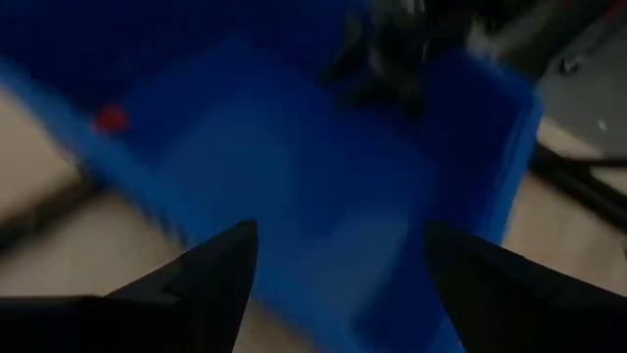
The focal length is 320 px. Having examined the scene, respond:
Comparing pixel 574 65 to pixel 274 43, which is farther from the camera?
pixel 574 65

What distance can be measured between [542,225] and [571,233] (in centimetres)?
5.6

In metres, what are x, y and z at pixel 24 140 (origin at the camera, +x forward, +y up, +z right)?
(0.474, 0.059, -0.439)

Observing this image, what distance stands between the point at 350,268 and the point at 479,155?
279mm

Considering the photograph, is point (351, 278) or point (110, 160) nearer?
point (110, 160)

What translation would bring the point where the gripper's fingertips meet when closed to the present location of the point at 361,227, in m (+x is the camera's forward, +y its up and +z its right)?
(0.375, -0.055, 0.059)

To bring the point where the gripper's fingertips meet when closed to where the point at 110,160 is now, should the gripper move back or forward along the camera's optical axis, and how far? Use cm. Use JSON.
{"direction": "forward", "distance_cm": 14.9}

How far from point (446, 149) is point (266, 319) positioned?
0.40 m

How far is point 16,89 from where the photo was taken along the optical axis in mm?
272

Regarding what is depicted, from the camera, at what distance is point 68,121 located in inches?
10.57

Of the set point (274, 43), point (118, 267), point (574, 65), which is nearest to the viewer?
point (118, 267)

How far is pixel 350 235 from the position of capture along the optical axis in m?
0.47

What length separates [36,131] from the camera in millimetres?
485

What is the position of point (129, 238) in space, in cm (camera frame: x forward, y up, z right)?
(42.6, -8.0, -25.2)

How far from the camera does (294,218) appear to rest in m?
0.47

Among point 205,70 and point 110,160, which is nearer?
point 110,160

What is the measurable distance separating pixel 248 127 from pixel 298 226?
0.19 meters

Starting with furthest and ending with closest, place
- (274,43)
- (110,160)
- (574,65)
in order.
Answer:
1. (574,65)
2. (274,43)
3. (110,160)

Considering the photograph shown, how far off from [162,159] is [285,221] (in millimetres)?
205

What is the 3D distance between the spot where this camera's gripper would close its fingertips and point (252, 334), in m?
0.34

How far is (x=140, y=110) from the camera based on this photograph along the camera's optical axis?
0.50 m

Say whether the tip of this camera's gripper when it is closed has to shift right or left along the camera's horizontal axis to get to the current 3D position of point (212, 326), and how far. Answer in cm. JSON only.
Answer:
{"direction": "left", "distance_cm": 3.3}

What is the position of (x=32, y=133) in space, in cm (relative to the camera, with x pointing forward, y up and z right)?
(48.2, 7.0, -43.5)

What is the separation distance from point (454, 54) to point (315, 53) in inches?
9.34

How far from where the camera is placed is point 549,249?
53.8cm

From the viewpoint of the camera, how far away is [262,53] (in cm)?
62.7

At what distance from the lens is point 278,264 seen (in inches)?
17.00
